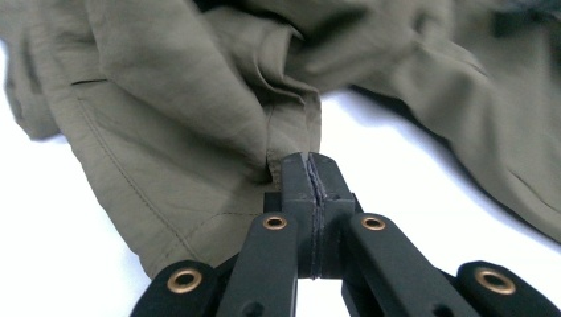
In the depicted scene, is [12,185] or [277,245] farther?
[12,185]

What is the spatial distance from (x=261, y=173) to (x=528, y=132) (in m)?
0.183

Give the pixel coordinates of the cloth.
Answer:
[199, 99]

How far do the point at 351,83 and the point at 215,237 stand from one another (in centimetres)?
13.8

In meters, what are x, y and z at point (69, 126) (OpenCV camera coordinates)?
(-0.098, -0.015, 0.132)

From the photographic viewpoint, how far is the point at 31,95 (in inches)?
5.64

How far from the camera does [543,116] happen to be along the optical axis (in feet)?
0.654

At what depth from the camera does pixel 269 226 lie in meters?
0.070

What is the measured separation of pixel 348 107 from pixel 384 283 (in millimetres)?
149

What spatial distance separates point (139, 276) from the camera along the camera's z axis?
0.387ft

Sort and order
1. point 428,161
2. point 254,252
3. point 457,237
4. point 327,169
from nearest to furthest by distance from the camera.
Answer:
1. point 254,252
2. point 327,169
3. point 457,237
4. point 428,161

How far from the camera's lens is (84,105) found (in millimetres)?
140

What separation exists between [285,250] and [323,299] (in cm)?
7.6

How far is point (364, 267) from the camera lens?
61 millimetres

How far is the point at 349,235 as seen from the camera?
69 millimetres

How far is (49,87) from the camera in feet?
0.471

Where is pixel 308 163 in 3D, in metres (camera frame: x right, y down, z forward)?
(0.010, 0.002, 0.104)

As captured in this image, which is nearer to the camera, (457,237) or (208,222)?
(208,222)
